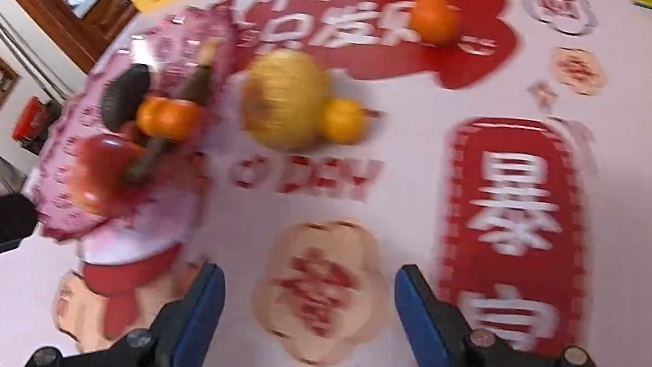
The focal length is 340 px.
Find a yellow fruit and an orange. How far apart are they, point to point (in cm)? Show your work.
Yellow fruit: at (343, 125), depth ≈ 22.8 cm
Orange: at (434, 15), depth ≈ 24.0 cm
Gap in the image plane ≈ 12.3 cm
Depth gap = 24.0 − 22.8 = 1.2 cm
Straight-line distance = √(gap in the image plane² + depth gap²) = √(12.3² + 1.2²) = 12.4 cm
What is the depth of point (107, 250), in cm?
29.0
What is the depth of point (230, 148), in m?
0.293
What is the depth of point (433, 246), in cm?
19.3
